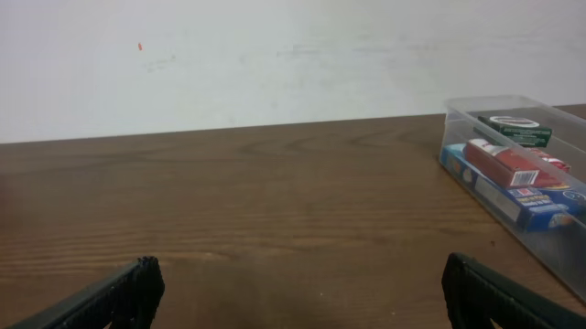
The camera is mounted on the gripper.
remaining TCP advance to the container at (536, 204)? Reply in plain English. The forward offset of the container at (536, 204) from the gripper's fingertips along the tool axis is 191 millimetres.
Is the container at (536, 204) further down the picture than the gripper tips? No.
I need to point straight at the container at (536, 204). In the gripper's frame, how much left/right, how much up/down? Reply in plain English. To center the container at (536, 204) on the tool axis, the gripper moves 254 millimetres right and 102 millimetres down.
